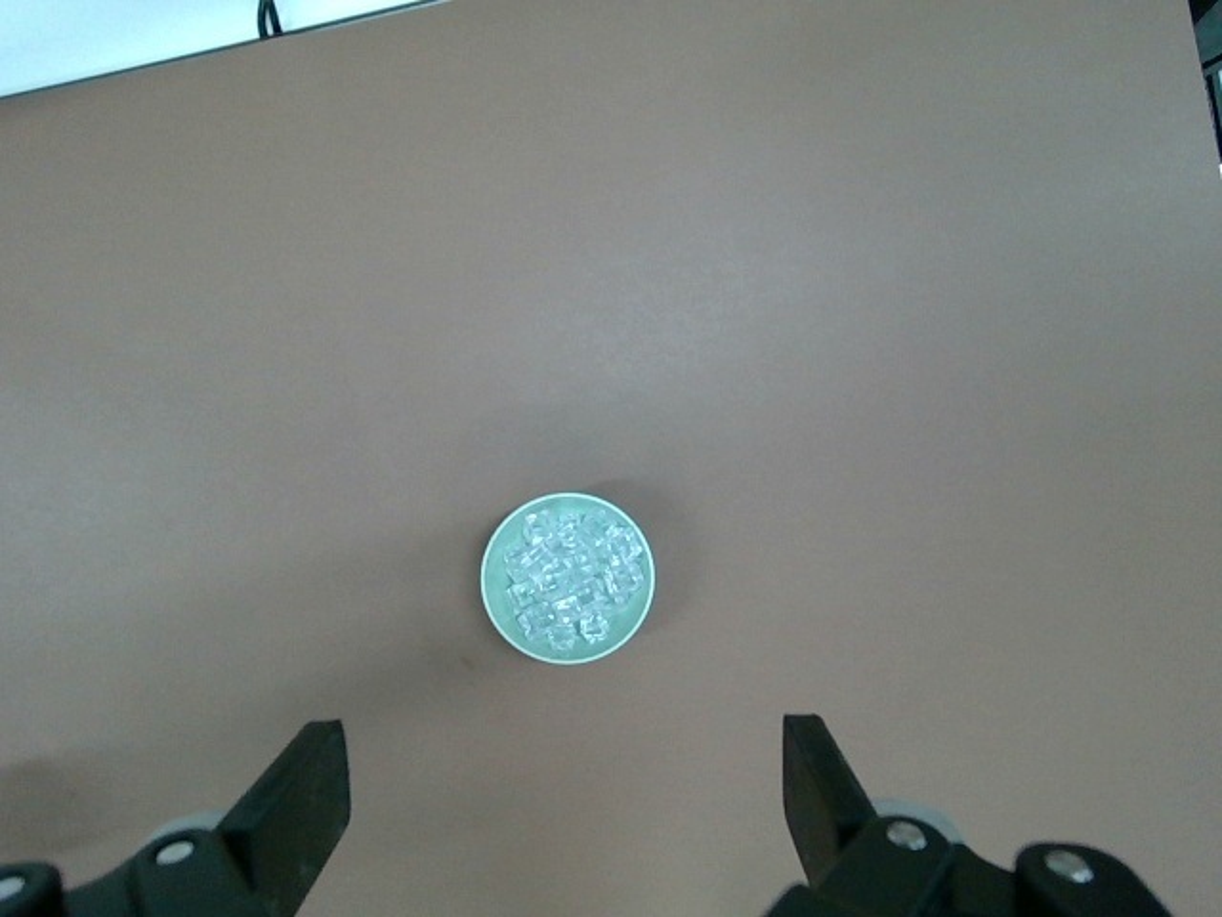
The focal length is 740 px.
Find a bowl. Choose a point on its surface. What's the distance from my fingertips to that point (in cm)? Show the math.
Where the fingertips would meet: at (566, 730), depth ~ 16.4 cm
Bowl: at (501, 608), depth ~ 58.6 cm
Ahead = object depth - fingertip depth = 58.6 - 16.4 = 42.2 cm
Right of the fingertips ~ -8.0 cm
Down from the fingertips ~ 5.7 cm
Straight-line distance = sqrt(ahead**2 + right**2 + down**2) = sqrt(42.2**2 + (-8.0)**2 + 5.7**2) = 43.3 cm
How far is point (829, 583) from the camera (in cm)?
63.8
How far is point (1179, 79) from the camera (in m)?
0.628
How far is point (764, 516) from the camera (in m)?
0.631
